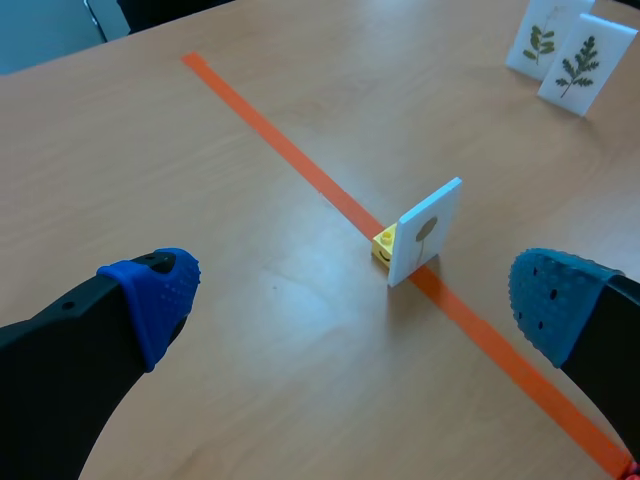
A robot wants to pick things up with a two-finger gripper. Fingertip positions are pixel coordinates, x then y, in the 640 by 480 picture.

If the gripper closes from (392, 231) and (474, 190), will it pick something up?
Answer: No

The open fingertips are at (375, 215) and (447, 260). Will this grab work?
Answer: Yes

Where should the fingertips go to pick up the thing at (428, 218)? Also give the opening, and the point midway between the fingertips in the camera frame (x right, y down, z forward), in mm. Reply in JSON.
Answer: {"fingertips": [[397, 209], [446, 250]], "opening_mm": 47, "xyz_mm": [69, -13, 279]}

